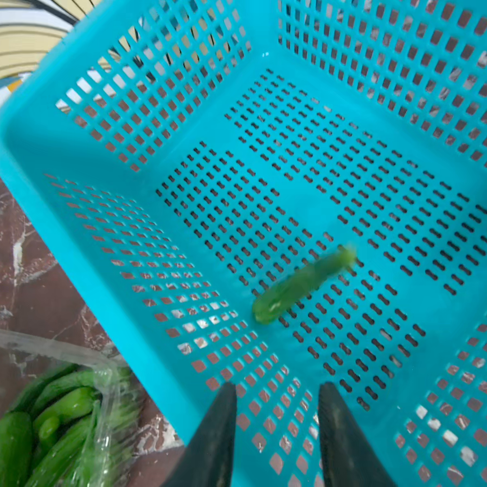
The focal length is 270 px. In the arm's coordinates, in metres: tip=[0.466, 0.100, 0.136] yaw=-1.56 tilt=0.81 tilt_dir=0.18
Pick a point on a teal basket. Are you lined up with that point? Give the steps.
Teal basket: pixel (18, 169)
Spot straight below the gripper: (302, 367)
Error right in the picture: about -0.162 m
Error up in the picture: about 0.108 m
Picture right, in the arm's axes = (cos(yaw), sin(yaw)) = (cos(-1.56), sin(-1.56)) = (0.011, -1.000)
Picture up, in the arm's axes = (-sin(yaw), cos(yaw)) = (1.000, 0.011)
Move = error right * picture right + error up * picture up = -0.162 * (0.011, -1.000) + 0.108 * (1.000, 0.011) = (0.106, 0.163) m
New position = tip + move = (0.466, 0.100) + (0.106, 0.163) = (0.572, 0.263) m
Distance to move = sqrt(0.106^2 + 0.163^2) = 0.194 m
Lined up (within 0.02 m)? 0.194 >= 0.02, so no
